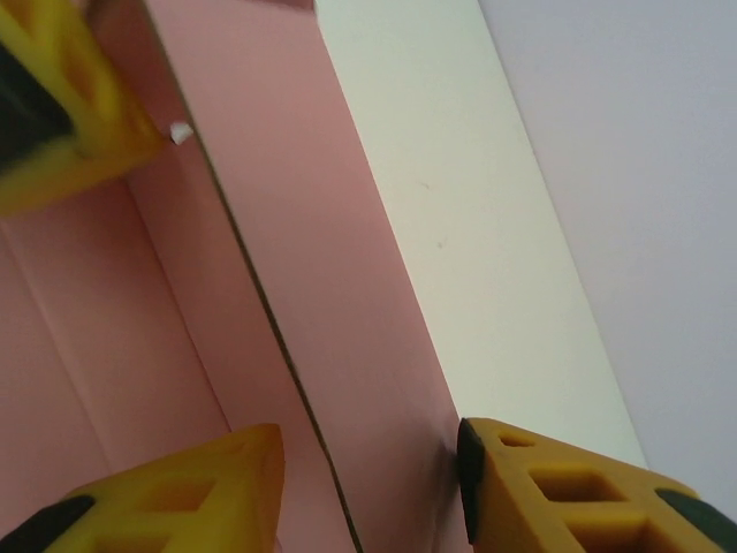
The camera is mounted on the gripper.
The 3D distance between the spot at (135, 510) and the spot at (682, 91) comes to 45.8 cm.
Checking the spot at (438, 444) against the spot at (109, 123), the farther from the camera turns out to be the spot at (438, 444).
The camera is separated from the spot at (135, 510) by 6.3 cm.
The range from the camera to the spot at (682, 91) is 36.6 cm.
The distance from the camera to the spot at (491, 182) is 35.3 cm.
Looking through the camera, the spot at (711, 236) is about 39.5 cm away.
From the viewpoint of this photo, the spot at (408, 416) is 8.5 cm away.
